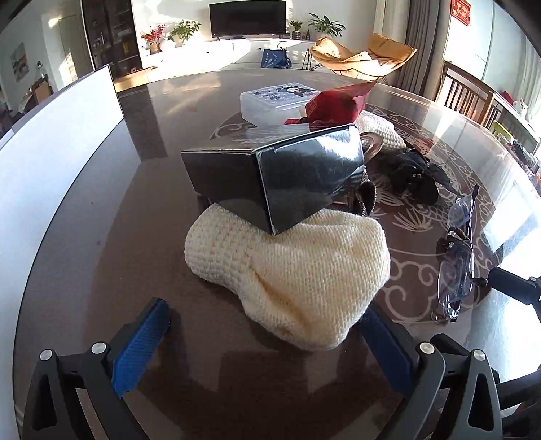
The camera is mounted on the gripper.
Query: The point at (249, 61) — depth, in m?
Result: 2.15 m
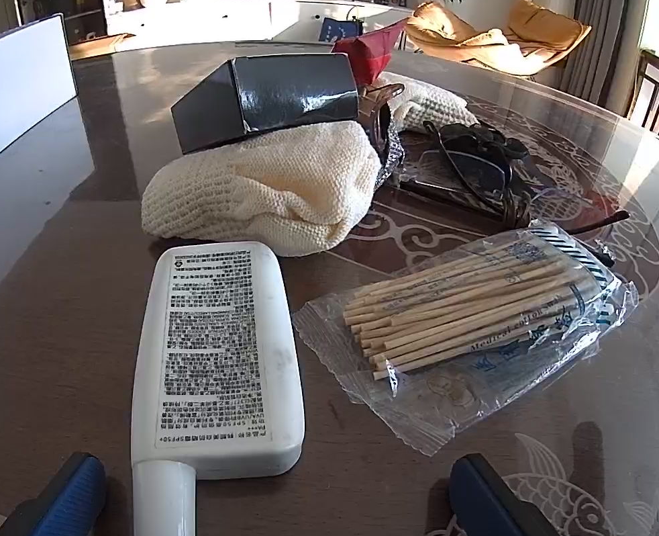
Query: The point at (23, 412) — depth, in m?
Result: 0.10 m
